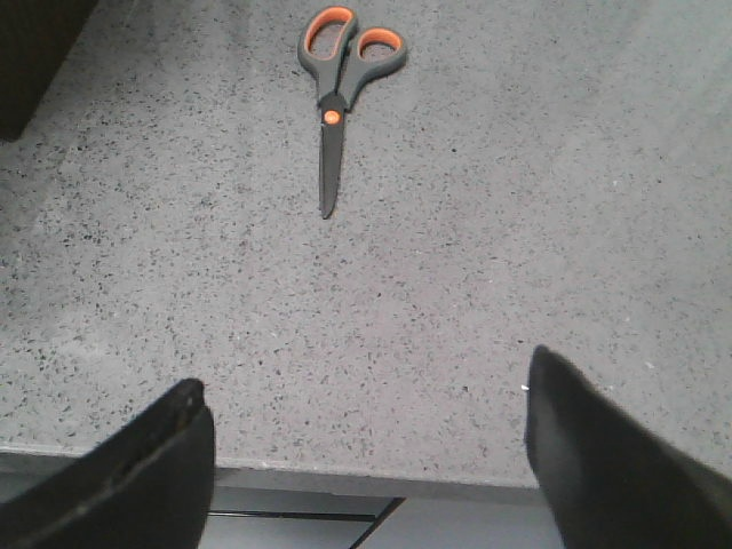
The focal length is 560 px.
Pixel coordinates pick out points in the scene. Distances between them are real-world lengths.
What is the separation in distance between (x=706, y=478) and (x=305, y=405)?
21.3cm

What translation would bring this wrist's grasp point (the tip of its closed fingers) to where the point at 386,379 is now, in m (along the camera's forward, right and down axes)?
(0.168, 0.009, 0.028)

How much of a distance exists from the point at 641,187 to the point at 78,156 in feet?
1.21

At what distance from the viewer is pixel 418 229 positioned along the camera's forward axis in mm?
343

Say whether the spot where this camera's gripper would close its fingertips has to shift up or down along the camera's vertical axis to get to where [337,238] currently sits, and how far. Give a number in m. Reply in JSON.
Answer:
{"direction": "up", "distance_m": 0.045}

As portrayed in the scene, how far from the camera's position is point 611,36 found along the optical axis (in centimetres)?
50.6

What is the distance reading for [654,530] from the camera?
0.07 meters

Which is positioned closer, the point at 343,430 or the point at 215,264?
the point at 343,430

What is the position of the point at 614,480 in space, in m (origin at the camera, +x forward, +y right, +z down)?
(0.081, 0.036, 0.031)

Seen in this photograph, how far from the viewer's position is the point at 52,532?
0.07m

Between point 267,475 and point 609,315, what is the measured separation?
0.696 ft

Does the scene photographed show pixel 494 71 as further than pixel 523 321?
Yes

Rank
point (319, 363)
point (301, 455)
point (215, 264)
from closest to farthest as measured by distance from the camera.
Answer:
point (301, 455) → point (319, 363) → point (215, 264)

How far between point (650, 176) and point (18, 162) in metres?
0.41

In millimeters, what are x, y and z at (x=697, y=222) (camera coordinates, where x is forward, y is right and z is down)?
(388, 228, -26)

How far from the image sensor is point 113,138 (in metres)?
0.34

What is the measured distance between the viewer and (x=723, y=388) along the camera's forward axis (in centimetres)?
31.5

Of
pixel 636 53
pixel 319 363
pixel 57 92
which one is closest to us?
pixel 319 363

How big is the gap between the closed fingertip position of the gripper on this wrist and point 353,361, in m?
0.17

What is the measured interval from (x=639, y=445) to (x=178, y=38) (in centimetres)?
41.0

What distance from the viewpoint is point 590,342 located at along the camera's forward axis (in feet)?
1.04

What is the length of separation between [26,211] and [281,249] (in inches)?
5.38

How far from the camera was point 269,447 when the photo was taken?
257 millimetres

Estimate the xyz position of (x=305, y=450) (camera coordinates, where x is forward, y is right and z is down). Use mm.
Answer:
(258, -26, 86)

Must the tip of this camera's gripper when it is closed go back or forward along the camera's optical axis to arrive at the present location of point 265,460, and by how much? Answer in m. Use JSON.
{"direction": "forward", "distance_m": 0.137}

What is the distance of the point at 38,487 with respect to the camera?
76 millimetres

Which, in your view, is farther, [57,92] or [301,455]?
[57,92]
